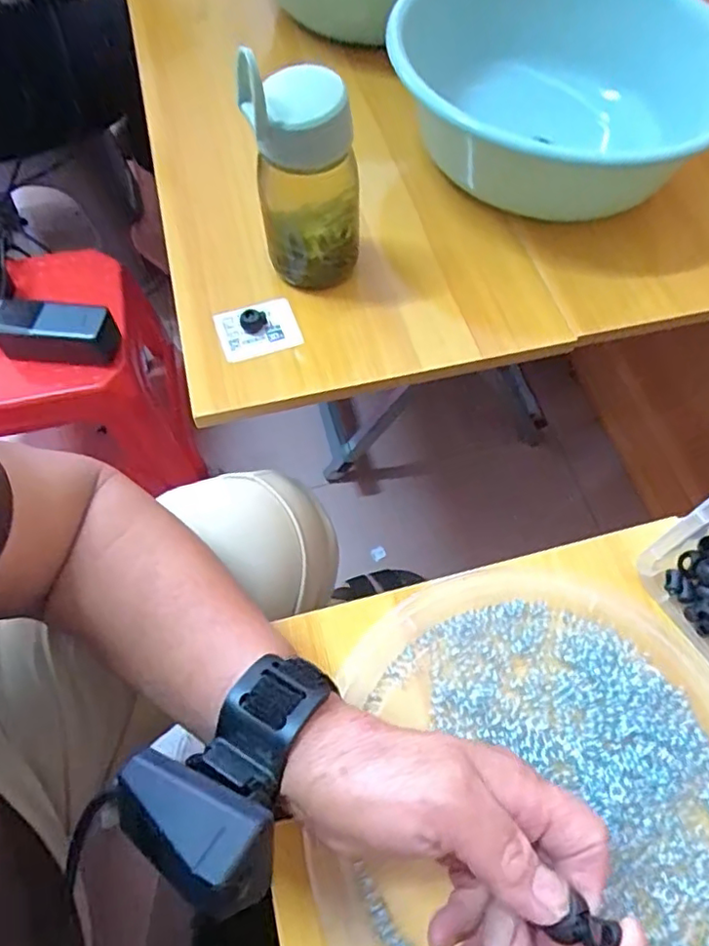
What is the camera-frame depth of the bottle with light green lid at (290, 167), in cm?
42.6
